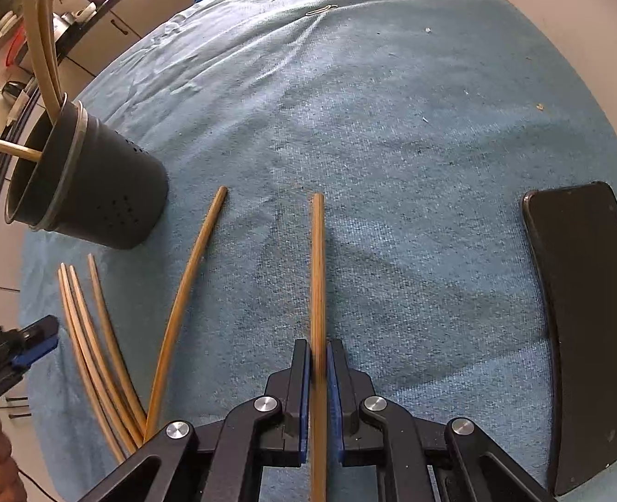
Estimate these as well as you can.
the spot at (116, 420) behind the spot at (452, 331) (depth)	3.9cm
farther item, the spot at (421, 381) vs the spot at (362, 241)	the spot at (362, 241)
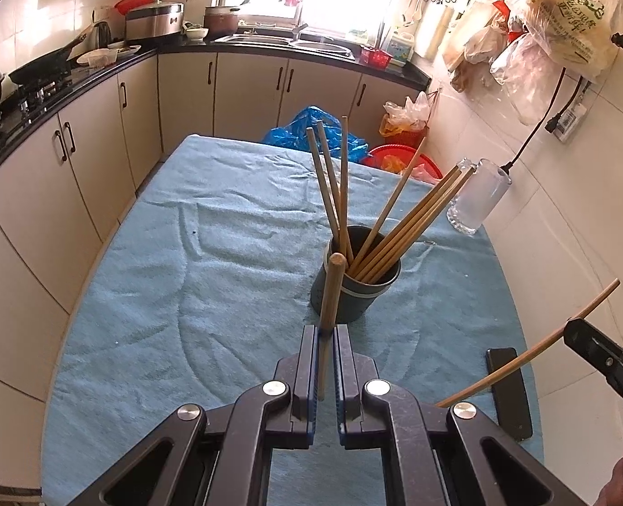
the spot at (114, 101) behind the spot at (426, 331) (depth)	49.7cm
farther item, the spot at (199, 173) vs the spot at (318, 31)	the spot at (318, 31)
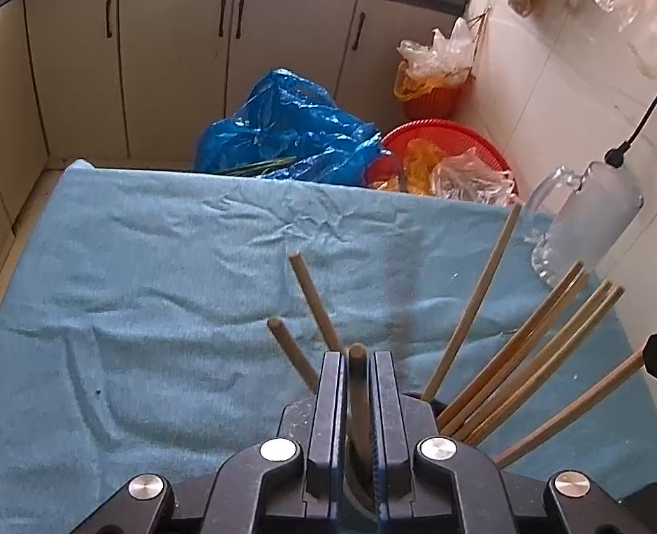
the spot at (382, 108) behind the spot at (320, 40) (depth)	20.5cm
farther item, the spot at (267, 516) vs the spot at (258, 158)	the spot at (258, 158)
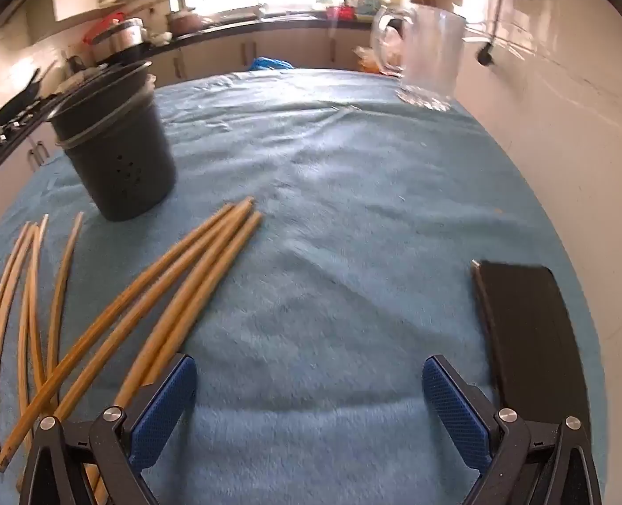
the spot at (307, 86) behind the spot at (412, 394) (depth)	23.3cm
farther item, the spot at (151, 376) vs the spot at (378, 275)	the spot at (378, 275)
